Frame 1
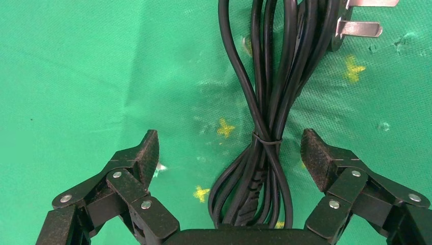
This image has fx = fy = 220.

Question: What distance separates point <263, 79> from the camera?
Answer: 13 cm

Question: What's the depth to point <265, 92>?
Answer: 13 cm

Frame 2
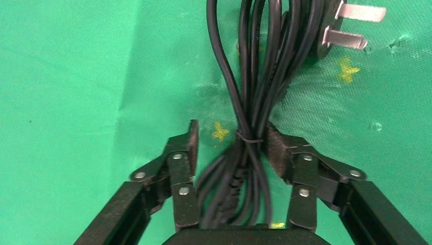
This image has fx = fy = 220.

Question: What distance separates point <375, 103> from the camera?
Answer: 14 cm

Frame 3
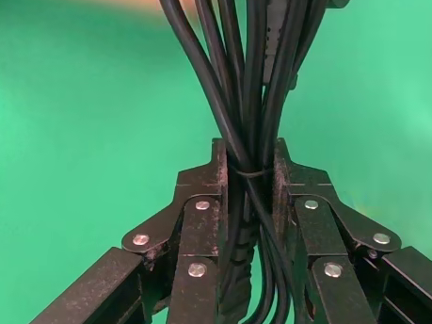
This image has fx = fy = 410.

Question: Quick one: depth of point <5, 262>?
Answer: 36 cm

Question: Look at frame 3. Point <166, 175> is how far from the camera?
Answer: 31 cm

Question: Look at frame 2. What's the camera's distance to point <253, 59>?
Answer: 13 cm

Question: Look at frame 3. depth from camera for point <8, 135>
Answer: 35 cm

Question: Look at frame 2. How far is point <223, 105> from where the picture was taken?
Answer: 16 cm

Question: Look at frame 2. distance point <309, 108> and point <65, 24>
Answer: 20 cm

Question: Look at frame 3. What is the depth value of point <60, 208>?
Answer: 34 cm

